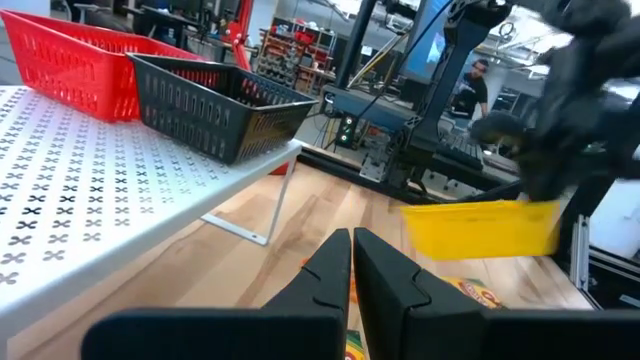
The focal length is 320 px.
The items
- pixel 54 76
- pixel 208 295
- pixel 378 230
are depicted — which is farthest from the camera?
pixel 378 230

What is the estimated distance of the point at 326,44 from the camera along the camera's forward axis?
3677mm

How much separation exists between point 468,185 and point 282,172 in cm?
66.9

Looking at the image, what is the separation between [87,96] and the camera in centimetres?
25.1

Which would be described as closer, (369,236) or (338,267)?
(338,267)

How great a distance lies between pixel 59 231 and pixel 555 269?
770 mm

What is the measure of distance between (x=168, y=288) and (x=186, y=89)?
0.624 ft

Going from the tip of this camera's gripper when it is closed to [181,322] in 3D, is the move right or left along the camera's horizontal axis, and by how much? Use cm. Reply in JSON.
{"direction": "left", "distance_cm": 2.5}

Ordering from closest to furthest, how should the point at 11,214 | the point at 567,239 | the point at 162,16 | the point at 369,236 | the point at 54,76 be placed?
1. the point at 369,236
2. the point at 11,214
3. the point at 54,76
4. the point at 567,239
5. the point at 162,16

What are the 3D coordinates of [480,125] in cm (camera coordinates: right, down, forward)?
(18.1, -6.7, 37.1)

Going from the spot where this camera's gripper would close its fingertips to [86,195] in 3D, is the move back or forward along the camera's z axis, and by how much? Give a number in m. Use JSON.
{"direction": "forward", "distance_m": 0.056}

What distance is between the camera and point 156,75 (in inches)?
9.29

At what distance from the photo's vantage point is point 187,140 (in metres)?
0.254

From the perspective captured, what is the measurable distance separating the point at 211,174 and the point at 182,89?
65mm

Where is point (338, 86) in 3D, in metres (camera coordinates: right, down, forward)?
(0.058, -0.359, 1.202)

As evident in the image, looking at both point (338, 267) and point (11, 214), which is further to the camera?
point (11, 214)

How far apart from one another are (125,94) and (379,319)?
10.59 inches

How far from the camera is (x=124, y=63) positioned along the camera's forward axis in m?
0.240

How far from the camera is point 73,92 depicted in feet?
0.829

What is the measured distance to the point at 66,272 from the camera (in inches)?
4.72

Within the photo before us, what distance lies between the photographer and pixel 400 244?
0.533 meters

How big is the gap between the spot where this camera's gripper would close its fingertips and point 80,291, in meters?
0.109

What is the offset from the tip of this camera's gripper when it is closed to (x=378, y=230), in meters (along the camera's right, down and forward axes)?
(0.085, 0.062, 0.447)

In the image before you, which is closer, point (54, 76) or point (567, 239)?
point (54, 76)

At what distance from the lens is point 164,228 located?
0.549 ft

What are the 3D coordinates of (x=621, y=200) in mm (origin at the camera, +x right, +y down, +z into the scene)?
(3090, 177, 3316)

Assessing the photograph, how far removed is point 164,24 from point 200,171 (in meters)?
3.802
